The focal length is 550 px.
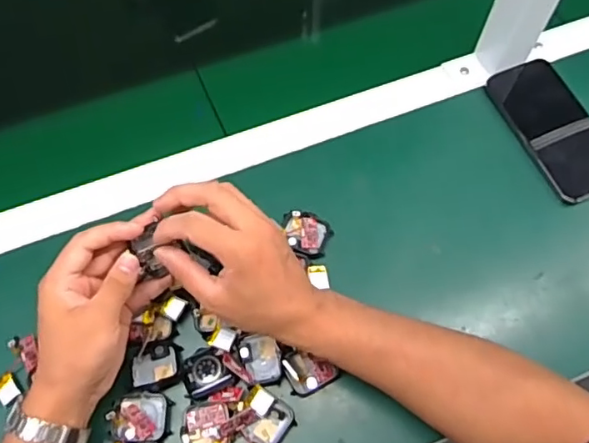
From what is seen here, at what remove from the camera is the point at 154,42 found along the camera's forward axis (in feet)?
3.974

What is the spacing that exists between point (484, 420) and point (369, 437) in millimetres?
95

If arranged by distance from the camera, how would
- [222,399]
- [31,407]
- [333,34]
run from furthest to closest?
[333,34] → [222,399] → [31,407]

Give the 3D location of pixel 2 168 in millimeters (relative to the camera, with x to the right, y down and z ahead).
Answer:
(-294, -53, 565)

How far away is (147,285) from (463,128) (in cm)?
33.8

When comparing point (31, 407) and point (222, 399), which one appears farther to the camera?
point (222, 399)

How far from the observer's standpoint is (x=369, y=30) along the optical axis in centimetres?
77.2

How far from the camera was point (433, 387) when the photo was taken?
1.308ft

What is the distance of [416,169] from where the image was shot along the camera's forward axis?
53.6cm

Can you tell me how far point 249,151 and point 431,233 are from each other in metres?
0.192

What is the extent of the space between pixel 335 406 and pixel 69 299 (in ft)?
0.728

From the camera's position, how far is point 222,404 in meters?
0.442

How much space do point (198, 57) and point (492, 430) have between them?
1059mm

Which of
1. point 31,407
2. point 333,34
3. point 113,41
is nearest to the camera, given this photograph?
point 31,407

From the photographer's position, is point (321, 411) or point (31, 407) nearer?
point (31, 407)

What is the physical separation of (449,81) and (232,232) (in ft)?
1.060

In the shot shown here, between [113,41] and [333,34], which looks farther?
[113,41]

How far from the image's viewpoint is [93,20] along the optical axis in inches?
46.13

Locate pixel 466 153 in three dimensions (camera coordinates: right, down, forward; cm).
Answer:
(16.8, -6.7, 53.8)

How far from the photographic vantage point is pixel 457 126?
55.3 cm

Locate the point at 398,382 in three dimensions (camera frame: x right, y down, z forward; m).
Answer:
(0.077, 0.118, 0.404)

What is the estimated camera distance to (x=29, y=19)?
1.136 metres

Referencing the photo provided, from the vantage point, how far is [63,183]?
59.8 centimetres
